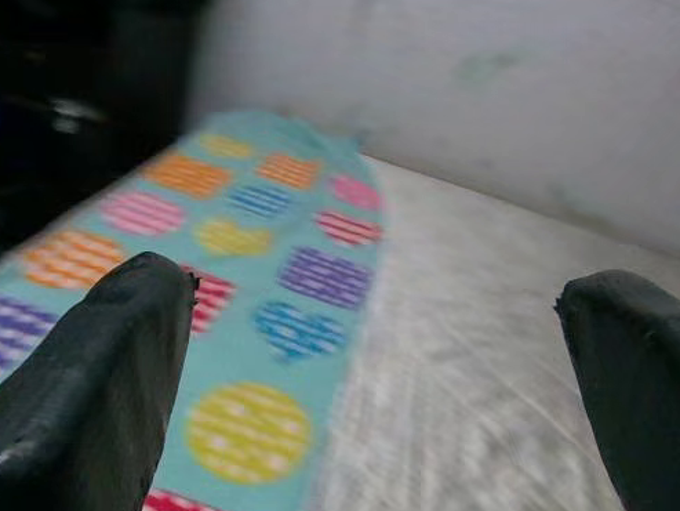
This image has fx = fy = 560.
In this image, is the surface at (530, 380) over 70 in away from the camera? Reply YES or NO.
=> NO
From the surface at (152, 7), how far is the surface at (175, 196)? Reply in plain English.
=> Measured in 3D, the distance from the surface at (152, 7) to the surface at (175, 196) is 374 mm.
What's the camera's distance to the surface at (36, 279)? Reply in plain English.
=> From the lens, the surface at (36, 279) is about 701 mm away.
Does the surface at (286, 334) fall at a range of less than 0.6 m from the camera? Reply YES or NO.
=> NO
